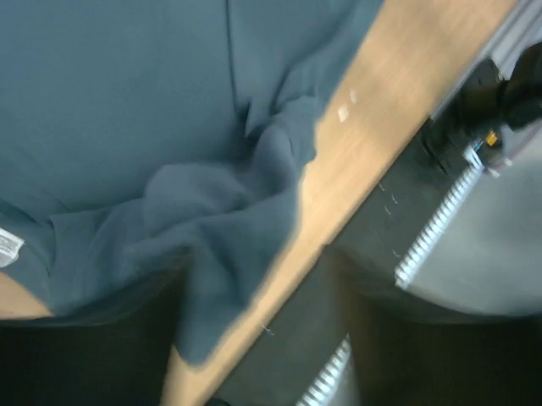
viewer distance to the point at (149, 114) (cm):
33.8
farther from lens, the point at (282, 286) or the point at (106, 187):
point at (282, 286)
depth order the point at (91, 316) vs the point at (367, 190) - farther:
point at (367, 190)
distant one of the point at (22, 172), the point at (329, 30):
point at (329, 30)
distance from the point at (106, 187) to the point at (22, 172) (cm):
7.0
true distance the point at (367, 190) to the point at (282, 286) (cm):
16.8
